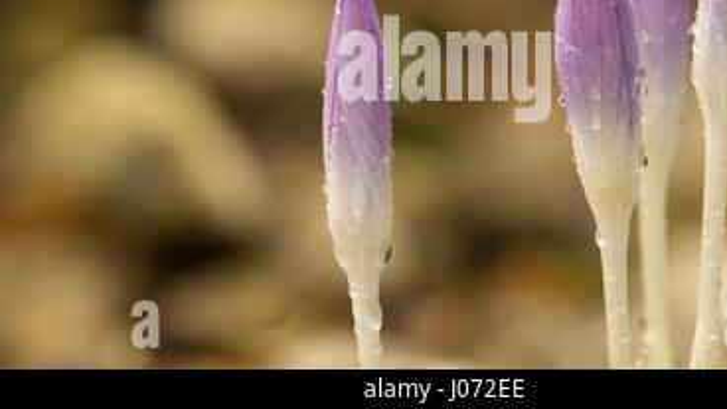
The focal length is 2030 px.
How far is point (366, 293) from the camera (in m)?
0.256
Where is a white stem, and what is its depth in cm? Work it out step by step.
Pixel: (712, 247)
Endpoints: (706, 368), (720, 123)
Span in the image = √((720 − 706)² + (368 − 123)²) = 245 px
Real span ≈ 3.1 cm
Depth = focal length × real span / span in the image = 2030 × 3.1 / 245 = 25.7 cm
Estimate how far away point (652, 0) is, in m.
0.269
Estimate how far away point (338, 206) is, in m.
0.255
